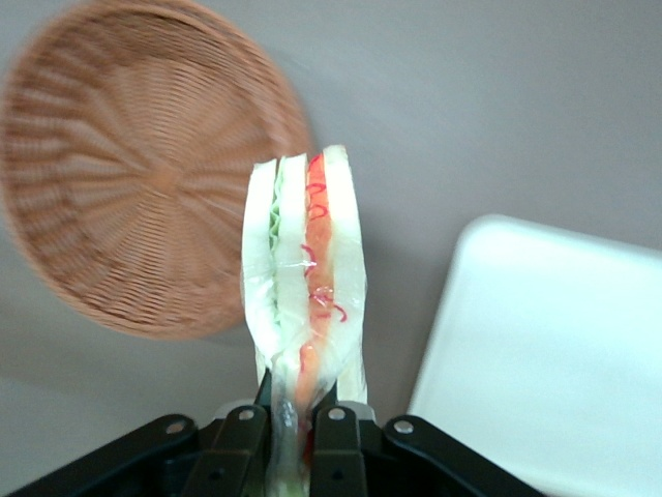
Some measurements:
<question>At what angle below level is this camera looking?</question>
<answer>approx. 78°</answer>
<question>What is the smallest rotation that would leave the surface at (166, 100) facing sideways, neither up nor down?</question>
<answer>approx. 86°</answer>
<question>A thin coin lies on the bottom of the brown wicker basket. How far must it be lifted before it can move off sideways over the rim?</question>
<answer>approx. 48 mm</answer>
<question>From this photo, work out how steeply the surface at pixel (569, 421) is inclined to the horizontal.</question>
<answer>approx. 1°</answer>
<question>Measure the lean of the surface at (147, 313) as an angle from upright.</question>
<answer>approx. 37°</answer>
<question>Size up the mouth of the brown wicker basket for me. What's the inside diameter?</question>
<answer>approx. 276 mm</answer>
